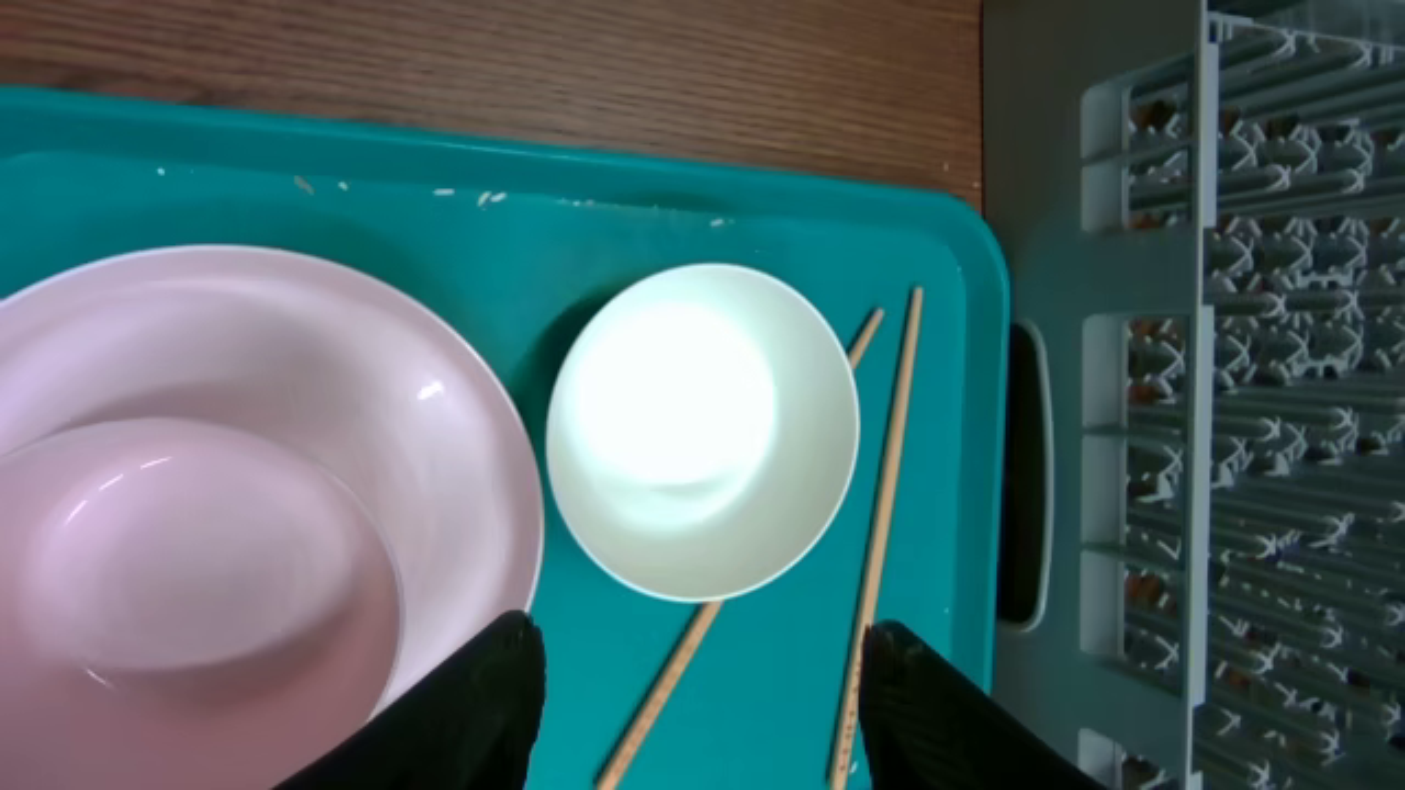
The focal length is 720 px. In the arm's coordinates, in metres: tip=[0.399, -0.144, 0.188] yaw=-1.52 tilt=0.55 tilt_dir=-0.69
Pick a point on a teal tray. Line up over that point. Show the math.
Teal tray: at (128, 174)
Spot straight below the gripper: (515, 461)
Gap right in the picture ~ -0.117 m
Gap up in the picture ~ 0.093 m
Picture right, in the arm's axes = (cos(yaw), sin(yaw)) = (cos(-1.52), sin(-1.52)) = (0.051, -0.999)
Picture up, in the arm's axes = (-sin(yaw), cos(yaw)) = (0.999, 0.051)
Move = gap right * picture right + gap up * picture up = -0.117 * (0.051, -0.999) + 0.093 * (0.999, 0.051) = (0.087, 0.122) m
Goal = tip + move = (0.399, -0.144) + (0.087, 0.122) = (0.486, -0.022) m
Length of the move = sqrt(0.087**2 + 0.122**2) = 0.150 m
Lined up before the move (within 0.02 m)? 0.150 >= 0.02, so no
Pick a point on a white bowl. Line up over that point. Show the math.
White bowl: at (705, 398)
Spot straight below the gripper: (515, 461)
Gap right in the picture ~ 0.079 m
Gap up in the picture ~ 0.021 m
Picture right, in the arm's axes = (cos(yaw), sin(yaw)) = (cos(-1.52), sin(-1.52)) = (0.051, -0.999)
Picture up, in the arm's axes = (-sin(yaw), cos(yaw)) = (0.999, 0.051)
Move = gap right * picture right + gap up * picture up = 0.079 * (0.051, -0.999) + 0.021 * (0.999, 0.051) = (0.025, -0.078) m
Goal = tip + move = (0.399, -0.144) + (0.025, -0.078) = (0.424, -0.222) m
Length of the move = sqrt(0.025**2 + (-0.078)**2) = 0.082 m
Lined up before the move (within 0.02 m)? 0.082 >= 0.02, so no
